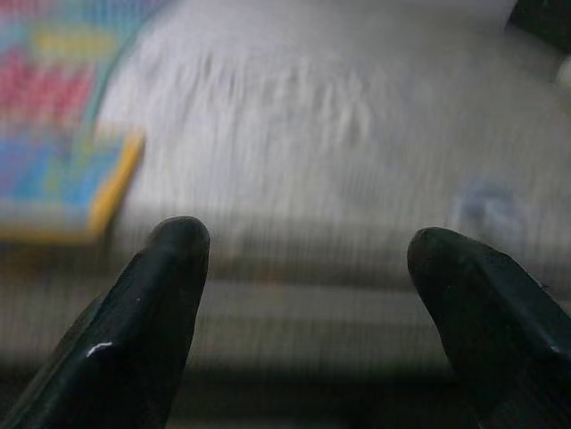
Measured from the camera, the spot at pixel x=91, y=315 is 6.1 centimeters away.
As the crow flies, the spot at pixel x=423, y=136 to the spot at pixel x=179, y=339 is 58.7 centimeters.
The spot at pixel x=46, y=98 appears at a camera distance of 42.4 centimeters.
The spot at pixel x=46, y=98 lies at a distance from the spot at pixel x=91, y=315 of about 46.5 centimeters.
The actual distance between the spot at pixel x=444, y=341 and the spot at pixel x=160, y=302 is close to 6.3 centimeters.
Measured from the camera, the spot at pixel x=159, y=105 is 47.5 centimeters away.
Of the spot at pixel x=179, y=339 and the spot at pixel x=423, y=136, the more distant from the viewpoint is the spot at pixel x=423, y=136.
